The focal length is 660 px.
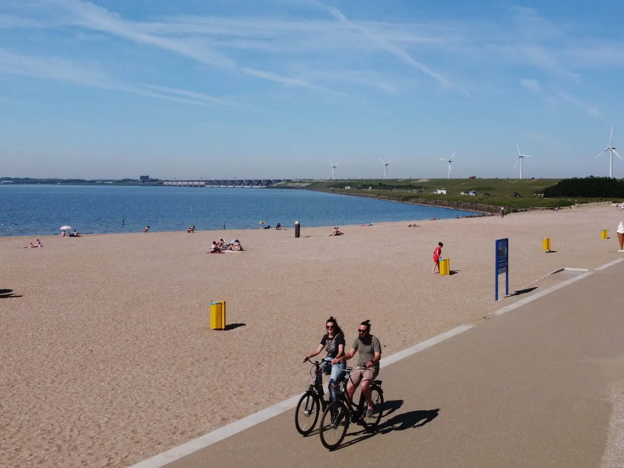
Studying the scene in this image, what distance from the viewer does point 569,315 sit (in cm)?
1336

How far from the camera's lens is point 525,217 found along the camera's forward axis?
201 feet

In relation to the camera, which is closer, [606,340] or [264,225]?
[606,340]

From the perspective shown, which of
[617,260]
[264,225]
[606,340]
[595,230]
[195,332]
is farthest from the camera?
[264,225]

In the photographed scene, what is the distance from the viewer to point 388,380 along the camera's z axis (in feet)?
30.5

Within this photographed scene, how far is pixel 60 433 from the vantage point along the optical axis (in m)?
8.01

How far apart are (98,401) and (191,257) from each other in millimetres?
20916

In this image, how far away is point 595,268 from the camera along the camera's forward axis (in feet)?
68.7

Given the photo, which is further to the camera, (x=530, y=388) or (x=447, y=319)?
(x=447, y=319)

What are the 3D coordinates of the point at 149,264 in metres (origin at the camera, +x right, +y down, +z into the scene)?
(-6.56, 1.24, 27.07)

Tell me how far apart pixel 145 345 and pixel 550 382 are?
748cm

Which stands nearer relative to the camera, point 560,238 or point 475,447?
point 475,447

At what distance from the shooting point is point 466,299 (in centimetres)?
1655

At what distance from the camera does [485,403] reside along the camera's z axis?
8.00 metres

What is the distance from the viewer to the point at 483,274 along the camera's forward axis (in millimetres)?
21467

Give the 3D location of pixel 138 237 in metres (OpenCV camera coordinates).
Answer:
(-11.33, 0.26, 43.71)

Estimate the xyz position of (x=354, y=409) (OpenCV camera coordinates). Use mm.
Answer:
(487, 2004, 7484)

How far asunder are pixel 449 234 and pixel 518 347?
1233 inches

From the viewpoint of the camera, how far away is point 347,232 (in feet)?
149

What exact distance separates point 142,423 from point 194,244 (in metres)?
30.0

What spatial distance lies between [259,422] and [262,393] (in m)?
1.53

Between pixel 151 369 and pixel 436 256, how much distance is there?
43.7 feet

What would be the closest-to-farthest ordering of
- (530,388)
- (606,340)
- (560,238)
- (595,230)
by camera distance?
(530,388), (606,340), (560,238), (595,230)
